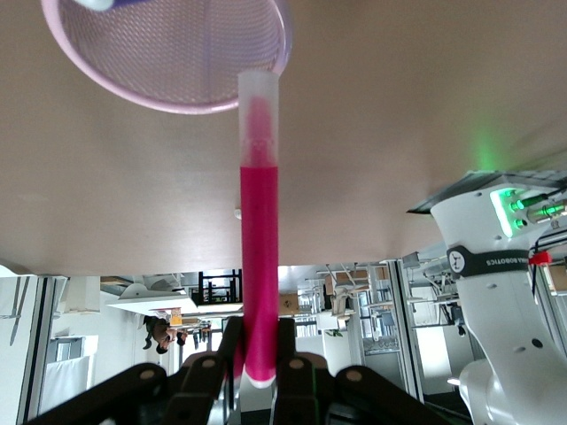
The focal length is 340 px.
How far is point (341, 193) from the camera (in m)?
0.56
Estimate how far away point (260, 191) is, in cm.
13.2
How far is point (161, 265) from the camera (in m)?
1.02
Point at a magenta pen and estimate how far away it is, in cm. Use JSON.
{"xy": [259, 230], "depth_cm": 13.5}
